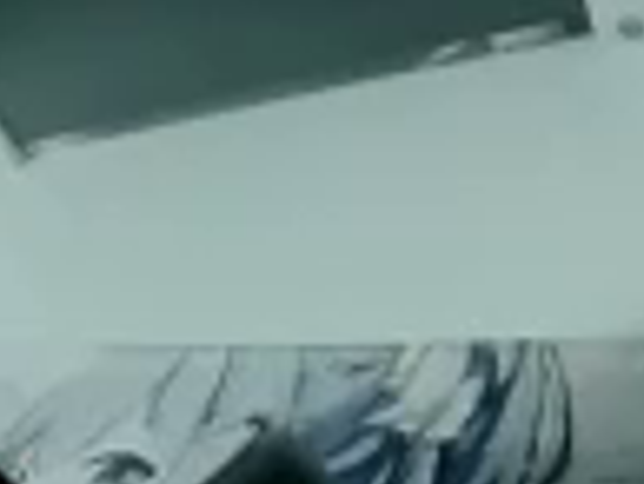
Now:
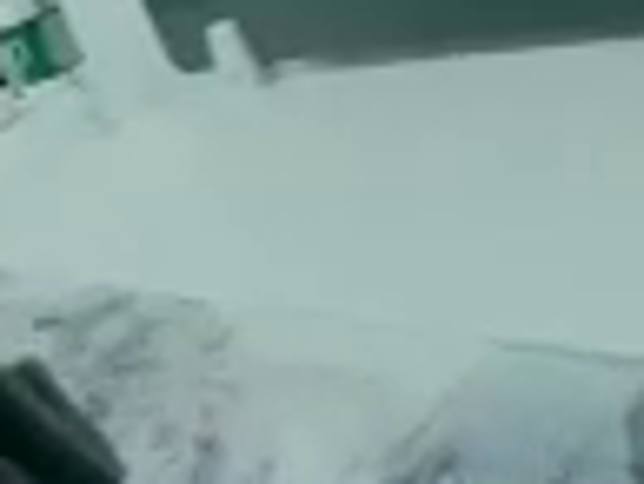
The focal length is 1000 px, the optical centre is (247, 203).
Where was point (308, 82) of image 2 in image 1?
[56, 158]
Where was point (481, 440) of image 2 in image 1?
[80, 414]
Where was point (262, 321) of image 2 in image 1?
out of view
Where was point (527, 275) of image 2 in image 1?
[150, 293]
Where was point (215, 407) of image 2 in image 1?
out of view
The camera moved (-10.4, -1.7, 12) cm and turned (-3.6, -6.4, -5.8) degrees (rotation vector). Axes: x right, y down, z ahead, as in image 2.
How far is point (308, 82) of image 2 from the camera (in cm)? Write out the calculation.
Same point in image 1: (56, 158)
Lens distortion: small
With the camera's turn undone = (56, 158) rotated by (3.6, 6.4, 5.8) degrees = (178, 83)
Shift in x = 178 − 308 = -130 px
Pixels from centre = 178 − 247 = -69 px
Depth = (focal length × move right − pixels from centre × move ahead) / shift = (1000 × (-10.4) − (-69) × 12) / (-130) = (-10400 − (-828)) / (-130) = -9572 / (-130) = 73.6 cm
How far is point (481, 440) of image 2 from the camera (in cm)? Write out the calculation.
Same point in image 1: (80, 414)
Lens distortion: too large to triangulate
Depth by eye ≈ 30.4 cm
